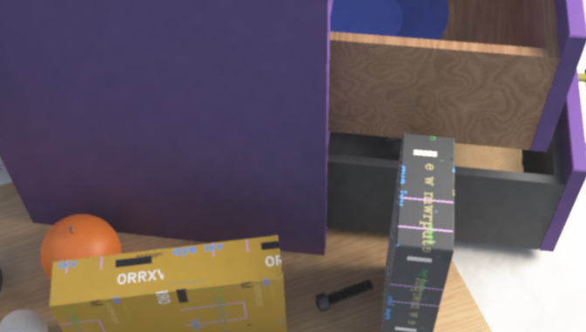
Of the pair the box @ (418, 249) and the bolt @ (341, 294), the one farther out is the bolt.
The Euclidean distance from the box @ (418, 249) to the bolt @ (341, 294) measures 7.1 inches.
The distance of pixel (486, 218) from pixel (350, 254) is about 4.8 inches.
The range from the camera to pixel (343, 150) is 29.5 inches.
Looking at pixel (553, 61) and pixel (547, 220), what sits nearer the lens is pixel (553, 61).
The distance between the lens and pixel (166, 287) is 22.6 inches.
